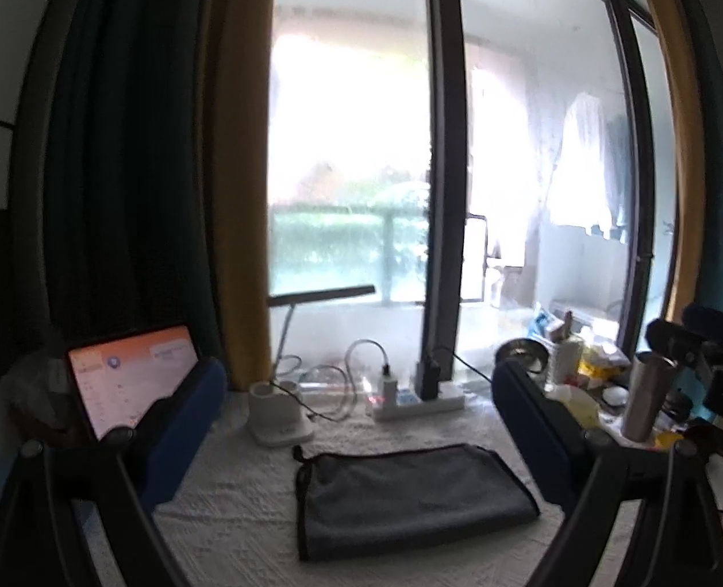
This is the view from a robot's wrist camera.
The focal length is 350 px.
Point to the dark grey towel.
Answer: (x=412, y=499)
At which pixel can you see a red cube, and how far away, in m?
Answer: no red cube in this image
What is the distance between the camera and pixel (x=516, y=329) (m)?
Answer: 0.96 meters
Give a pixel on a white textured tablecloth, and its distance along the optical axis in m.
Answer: (x=254, y=557), 0.30 meters
